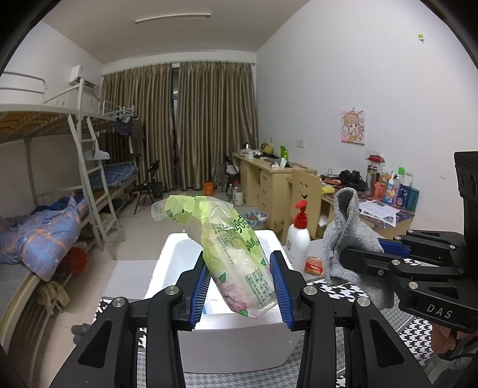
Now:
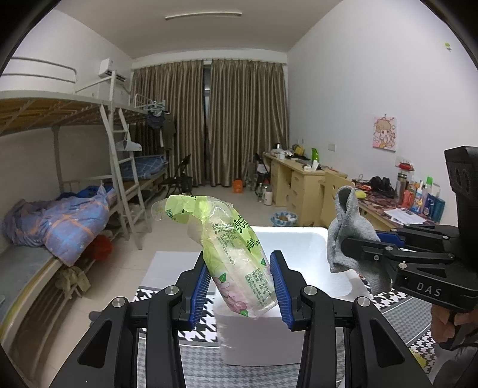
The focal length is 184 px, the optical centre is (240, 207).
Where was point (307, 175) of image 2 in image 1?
[274, 173]
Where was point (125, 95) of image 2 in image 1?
[95, 103]
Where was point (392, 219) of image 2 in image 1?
[362, 212]
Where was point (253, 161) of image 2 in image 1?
[222, 162]
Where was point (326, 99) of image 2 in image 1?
[293, 97]
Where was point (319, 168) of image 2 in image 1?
[287, 165]
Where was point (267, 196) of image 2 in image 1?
[238, 197]
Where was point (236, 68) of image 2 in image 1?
[204, 69]
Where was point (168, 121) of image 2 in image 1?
[137, 127]
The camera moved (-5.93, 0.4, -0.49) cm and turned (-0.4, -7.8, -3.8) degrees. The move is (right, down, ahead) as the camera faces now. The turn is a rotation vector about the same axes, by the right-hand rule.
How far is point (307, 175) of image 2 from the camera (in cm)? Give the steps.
Match in image 1: (274, 173)
Lens distortion: small
With the camera's turn undone = (274, 173) rotated by (0.4, 7.8, 3.8) degrees = (303, 174)
Disparity in x = 303 − 307 = -4 px, too small to triangulate
Estimated depth ≈ 171.3 cm
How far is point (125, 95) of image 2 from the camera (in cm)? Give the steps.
Match in image 1: (95, 103)
Lens distortion: too large to triangulate
Estimated depth ≈ 272.0 cm
